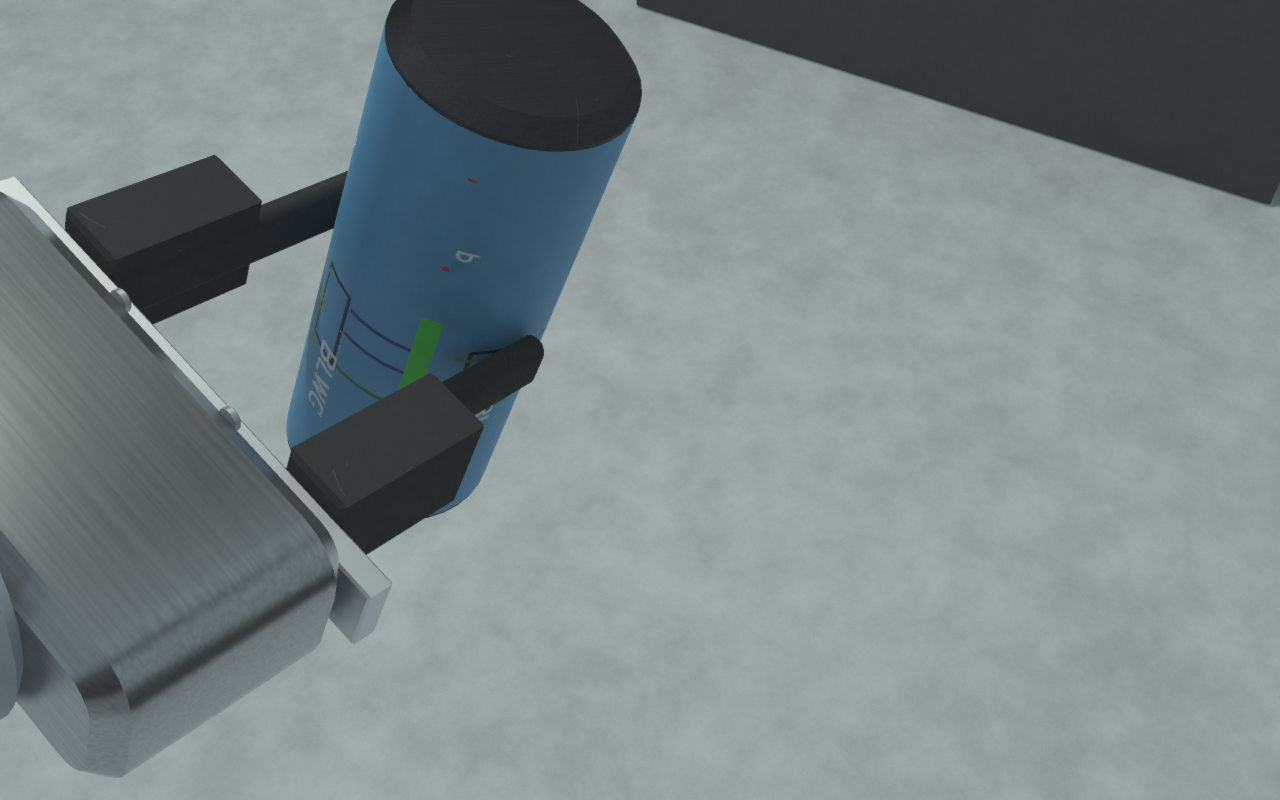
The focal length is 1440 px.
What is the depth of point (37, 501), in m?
0.24
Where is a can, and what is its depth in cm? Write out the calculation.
Position in the image: (463, 200)
Endpoints: (340, 201), (574, 259)
Span in pixels = √((574 - 340)² + (259 - 201)²) = 241 px
Real span ≈ 5.1 cm
Depth = focal length · real span / span in pixels = 1440 · 5.1 / 241 = 30.5 cm
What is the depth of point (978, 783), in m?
1.08
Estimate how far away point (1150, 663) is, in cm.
114.7
